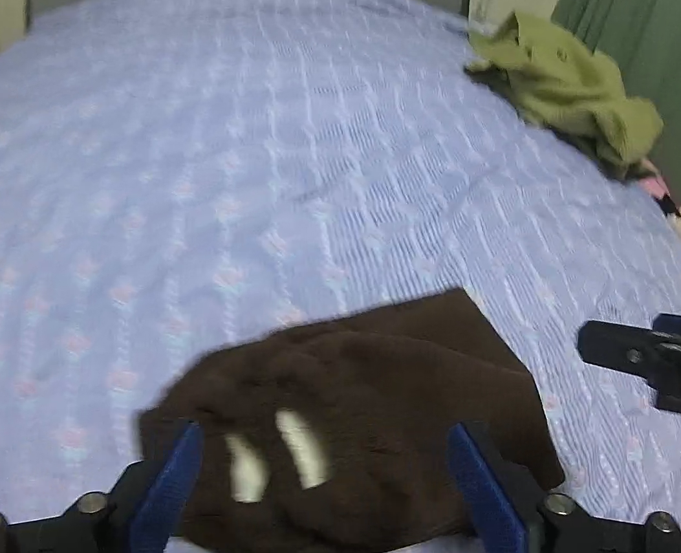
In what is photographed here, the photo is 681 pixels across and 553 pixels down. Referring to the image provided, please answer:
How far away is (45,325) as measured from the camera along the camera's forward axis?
0.979 ft

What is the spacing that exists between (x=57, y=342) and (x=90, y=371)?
1.96 inches

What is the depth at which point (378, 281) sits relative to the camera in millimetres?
390

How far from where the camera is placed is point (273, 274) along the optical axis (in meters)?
0.370

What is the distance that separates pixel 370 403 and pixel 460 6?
1.751 meters

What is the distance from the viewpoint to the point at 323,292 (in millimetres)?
369

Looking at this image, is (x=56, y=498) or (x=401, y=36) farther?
(x=401, y=36)

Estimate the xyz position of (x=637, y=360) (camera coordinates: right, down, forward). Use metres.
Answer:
(0.115, 0.028, 0.120)

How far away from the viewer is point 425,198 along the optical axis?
1.587 ft

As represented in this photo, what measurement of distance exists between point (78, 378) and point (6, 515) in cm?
14.5

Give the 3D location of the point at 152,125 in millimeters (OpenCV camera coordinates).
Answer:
(-260, -220, 492)

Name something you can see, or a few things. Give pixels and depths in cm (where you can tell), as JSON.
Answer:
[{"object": "lilac flower-striped bed", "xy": [232, 140], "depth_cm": 48.5}, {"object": "folded dark-brown fleece pants", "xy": [368, 431]}, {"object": "olive-green garment", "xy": [568, 82], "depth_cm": 69.9}]

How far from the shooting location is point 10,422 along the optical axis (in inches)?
9.45

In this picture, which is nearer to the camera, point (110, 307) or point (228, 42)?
point (110, 307)

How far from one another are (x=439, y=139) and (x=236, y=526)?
22.31 inches

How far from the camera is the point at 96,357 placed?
293 millimetres

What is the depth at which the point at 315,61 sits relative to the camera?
2.245ft

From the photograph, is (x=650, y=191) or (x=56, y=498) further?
(x=650, y=191)
